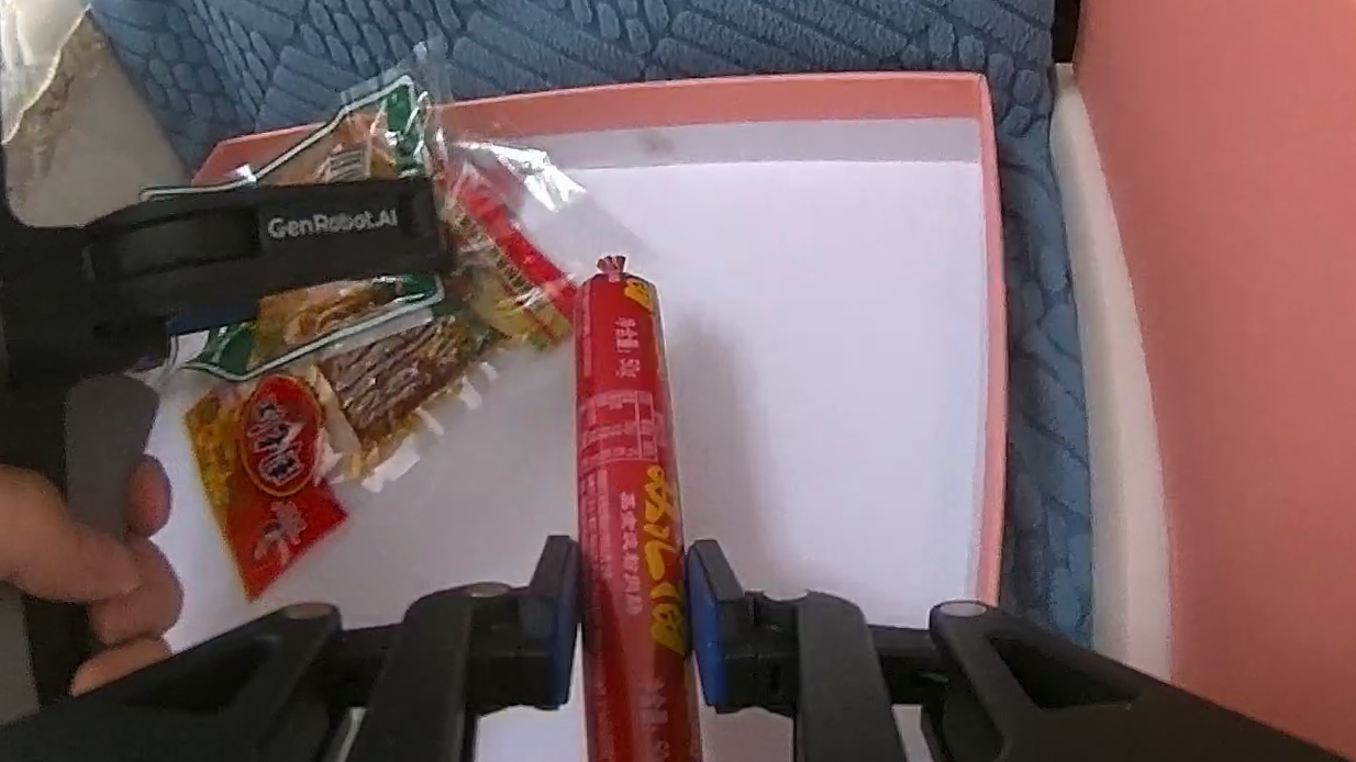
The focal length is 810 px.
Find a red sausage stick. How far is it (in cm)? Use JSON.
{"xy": [641, 682], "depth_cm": 11.5}
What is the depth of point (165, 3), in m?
0.253
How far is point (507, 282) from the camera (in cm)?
23.7
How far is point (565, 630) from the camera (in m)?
0.101
